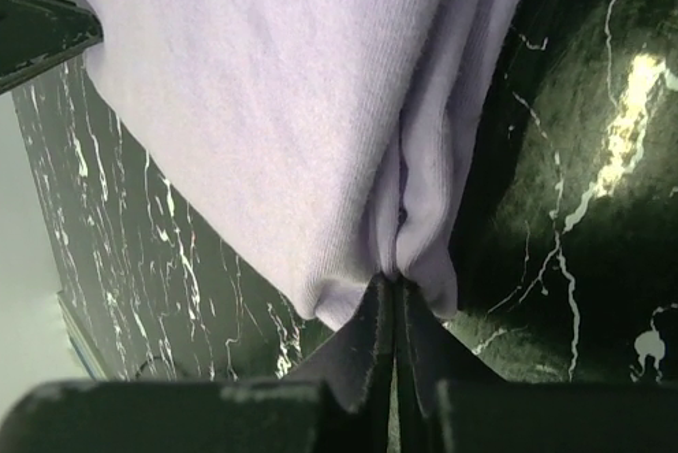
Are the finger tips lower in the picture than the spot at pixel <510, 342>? no
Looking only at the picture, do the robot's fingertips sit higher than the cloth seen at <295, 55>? no
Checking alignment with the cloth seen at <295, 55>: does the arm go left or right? left
